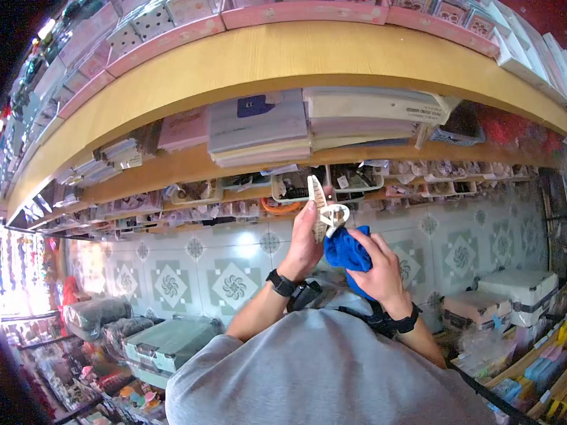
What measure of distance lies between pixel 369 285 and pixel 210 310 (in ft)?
4.554

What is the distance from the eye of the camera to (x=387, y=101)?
0.887 feet

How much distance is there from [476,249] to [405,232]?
2.122 ft

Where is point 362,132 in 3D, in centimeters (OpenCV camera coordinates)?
(16.0, -16.9, 41.2)

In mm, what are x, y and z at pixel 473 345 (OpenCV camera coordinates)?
(973, 717, 654)

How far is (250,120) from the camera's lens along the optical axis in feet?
1.350

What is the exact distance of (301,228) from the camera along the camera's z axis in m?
0.366

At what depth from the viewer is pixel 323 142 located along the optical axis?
43.3 cm

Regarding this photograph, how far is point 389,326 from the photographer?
13.46 inches

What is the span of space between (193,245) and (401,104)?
152.1 centimetres

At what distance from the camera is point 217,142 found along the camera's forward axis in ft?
1.406

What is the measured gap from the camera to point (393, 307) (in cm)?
32.4

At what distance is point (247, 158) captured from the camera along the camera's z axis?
0.461 m

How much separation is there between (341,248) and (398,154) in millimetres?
283

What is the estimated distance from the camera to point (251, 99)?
407 mm

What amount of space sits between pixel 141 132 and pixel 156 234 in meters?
1.239

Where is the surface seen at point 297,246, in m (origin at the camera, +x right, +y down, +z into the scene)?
(0.023, 0.059, 0.376)

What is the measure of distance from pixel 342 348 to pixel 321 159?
14.94 inches
